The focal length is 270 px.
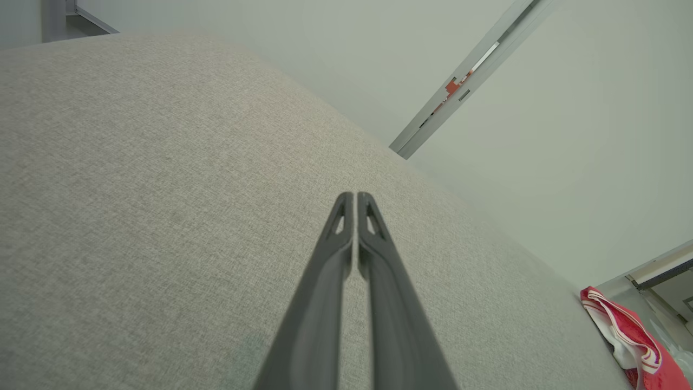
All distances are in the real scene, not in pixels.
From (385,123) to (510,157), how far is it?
0.38 meters

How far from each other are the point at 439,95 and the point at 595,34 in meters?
0.36

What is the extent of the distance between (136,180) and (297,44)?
0.62 metres

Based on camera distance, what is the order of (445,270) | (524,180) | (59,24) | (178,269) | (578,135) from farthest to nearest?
(524,180) → (578,135) → (59,24) → (445,270) → (178,269)

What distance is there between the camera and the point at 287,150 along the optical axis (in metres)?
0.28

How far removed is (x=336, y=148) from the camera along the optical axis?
0.34m

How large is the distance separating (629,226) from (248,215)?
1211mm

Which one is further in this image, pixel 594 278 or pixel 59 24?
pixel 594 278

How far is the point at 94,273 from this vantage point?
0.14 meters

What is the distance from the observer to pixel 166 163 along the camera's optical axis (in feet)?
0.65

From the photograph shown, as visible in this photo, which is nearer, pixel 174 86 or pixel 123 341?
pixel 123 341

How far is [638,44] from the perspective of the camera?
56.9 cm

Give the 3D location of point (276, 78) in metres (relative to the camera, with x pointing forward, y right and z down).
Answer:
(0.404, -0.108, -0.164)

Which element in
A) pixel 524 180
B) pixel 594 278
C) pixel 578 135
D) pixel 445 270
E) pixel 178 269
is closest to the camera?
pixel 178 269

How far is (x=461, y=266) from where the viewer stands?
32.0cm

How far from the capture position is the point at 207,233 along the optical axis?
180 millimetres

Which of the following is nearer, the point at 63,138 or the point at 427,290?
the point at 63,138

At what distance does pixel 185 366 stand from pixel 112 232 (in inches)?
3.50

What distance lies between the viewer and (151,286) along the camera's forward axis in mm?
146

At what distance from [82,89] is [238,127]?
0.406 ft

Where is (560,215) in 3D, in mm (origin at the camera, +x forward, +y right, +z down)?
(860, 705, 102)

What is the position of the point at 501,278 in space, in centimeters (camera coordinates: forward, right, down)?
(35.7, 21.0, 12.8)

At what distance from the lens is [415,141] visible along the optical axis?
0.80 m
